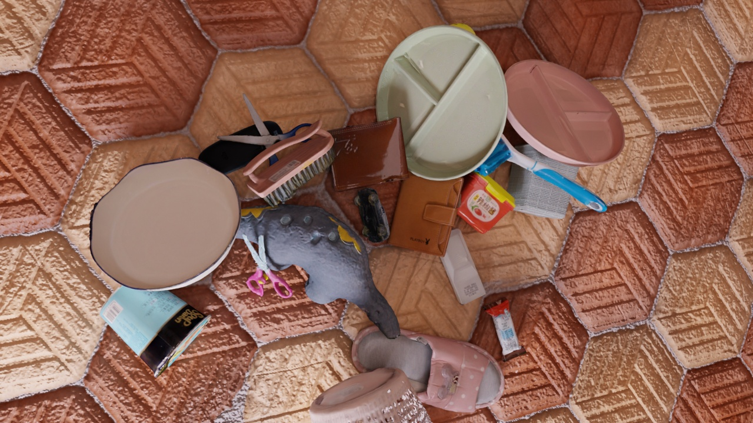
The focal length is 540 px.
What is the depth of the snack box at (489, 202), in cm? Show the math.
Edges: (465, 177), (506, 214)
Physical span ≈ 9.2 cm
Apparent span = √((506 - 465)² + (214 - 177)²) = 55 px
Distance = focal length · physical span / apparent span = 540 · 9.2 / 55 = 90.3 cm
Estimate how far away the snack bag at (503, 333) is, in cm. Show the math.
Edges: (497, 301), (517, 356)
Physical span ≈ 10.1 cm
Apparent span = √((517 - 497)² + (356 - 301)²) = 59 px
Distance = focal length · physical span / apparent span = 540 · 10.1 / 59 = 92.4 cm
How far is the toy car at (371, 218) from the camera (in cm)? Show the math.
Edges: (365, 188), (379, 242)
Physical span ≈ 9.1 cm
Apparent span = √((379 - 365)² + (242 - 188)²) = 56 px
Distance = focal length · physical span / apparent span = 540 · 9.1 / 56 = 87.8 cm
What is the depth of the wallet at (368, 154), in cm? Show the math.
Edges: (331, 164), (405, 151)
Physical span ≈ 11.8 cm
Apparent span = √((405 - 331)² + (164 - 151)²) = 75 px
Distance = focal length · physical span / apparent span = 540 · 11.8 / 75 = 85.0 cm
